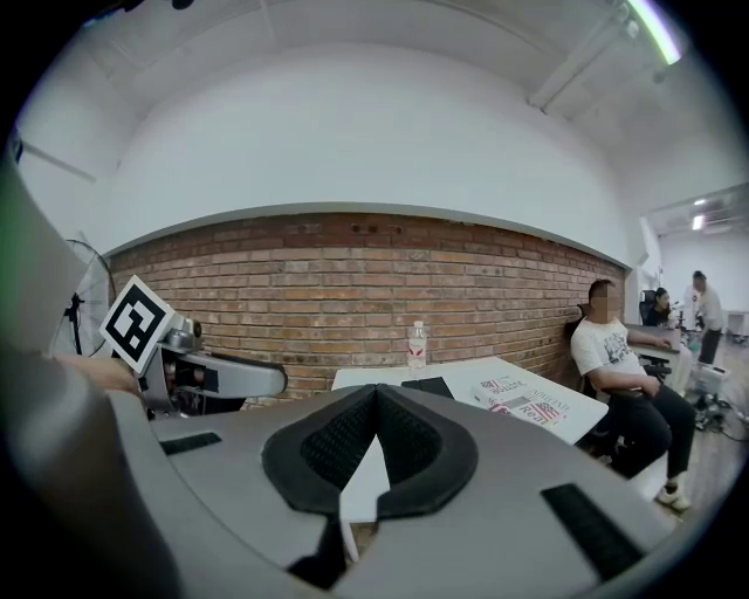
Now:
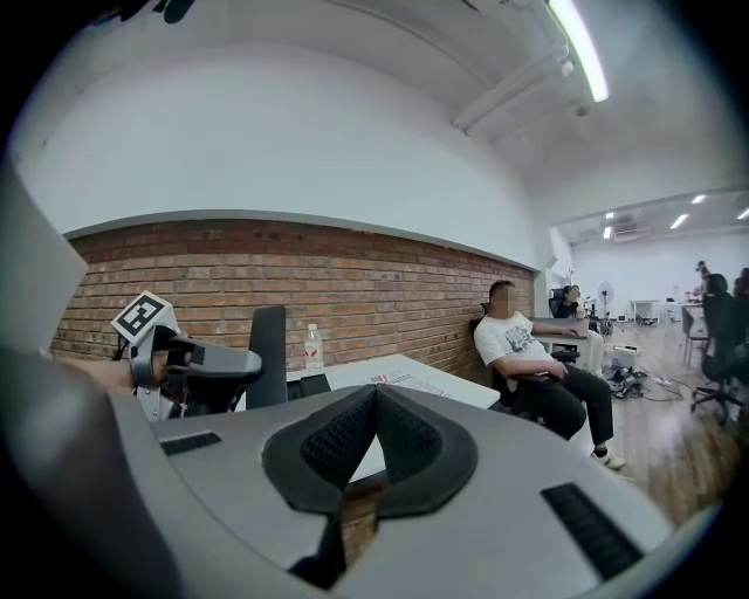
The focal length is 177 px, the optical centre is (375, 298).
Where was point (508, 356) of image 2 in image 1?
[605, 367]
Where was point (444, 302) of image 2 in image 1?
[542, 301]
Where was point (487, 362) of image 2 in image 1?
[583, 371]
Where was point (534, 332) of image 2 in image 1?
[629, 342]
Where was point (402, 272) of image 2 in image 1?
[502, 266]
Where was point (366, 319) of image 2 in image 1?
[466, 318]
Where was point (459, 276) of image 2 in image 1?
[557, 273]
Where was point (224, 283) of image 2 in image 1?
[323, 277]
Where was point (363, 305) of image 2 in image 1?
[463, 303]
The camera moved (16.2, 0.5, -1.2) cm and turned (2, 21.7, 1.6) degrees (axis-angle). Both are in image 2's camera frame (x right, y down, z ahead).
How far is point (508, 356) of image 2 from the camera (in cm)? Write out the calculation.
Same point in image 1: (605, 367)
Lens distortion: too large to triangulate
Depth by eye: about 91.0 cm
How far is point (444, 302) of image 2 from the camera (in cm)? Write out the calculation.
Same point in image 1: (542, 301)
Lens distortion: too large to triangulate
Depth by eye: about 119.1 cm
